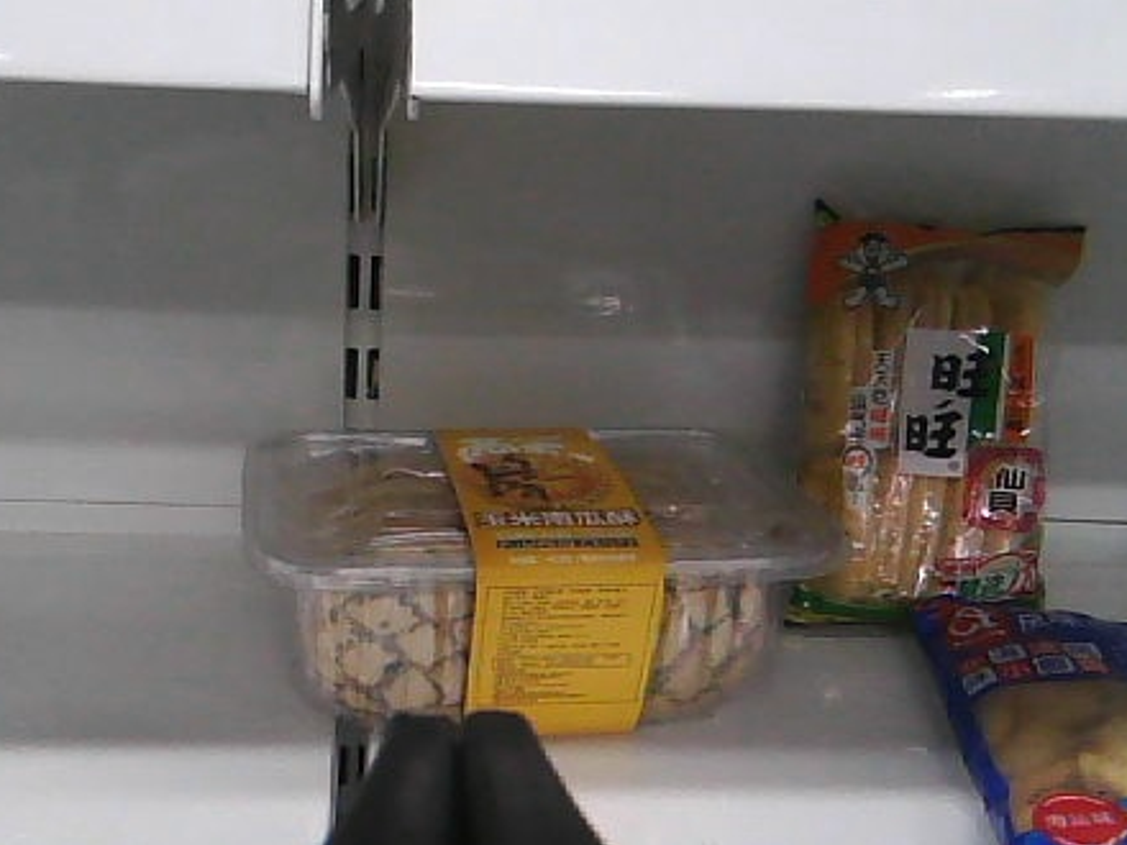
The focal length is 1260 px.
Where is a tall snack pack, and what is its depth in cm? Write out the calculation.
Pixel: (925, 459)
Endpoints: (929, 596), (946, 228)
Apparent size = sqrt((946 - 929)**2 + (596 - 228)**2) = 368 px
True size ~ 17.6 cm
Distance = focal length * true size / apparent size = 1260 * 17.6 / 368 = 60.3 cm
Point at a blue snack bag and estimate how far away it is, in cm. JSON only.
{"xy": [1125, 784], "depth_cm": 44.1}
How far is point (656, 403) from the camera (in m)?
0.668
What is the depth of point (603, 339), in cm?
65.3
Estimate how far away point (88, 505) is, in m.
0.676
